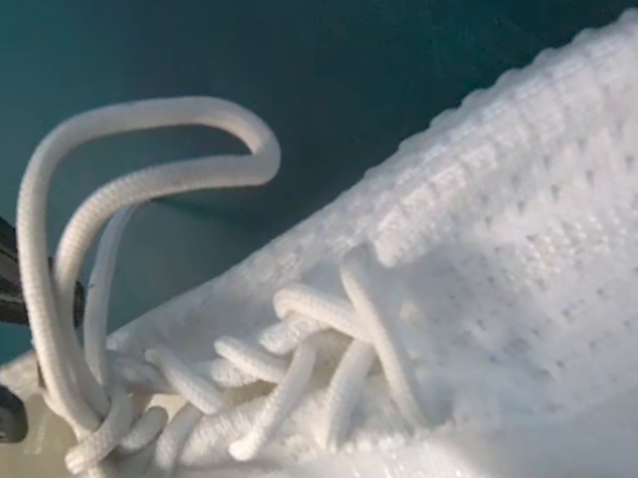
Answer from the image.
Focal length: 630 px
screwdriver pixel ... not found
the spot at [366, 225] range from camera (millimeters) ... 130
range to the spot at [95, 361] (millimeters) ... 124
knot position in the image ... [98, 442]
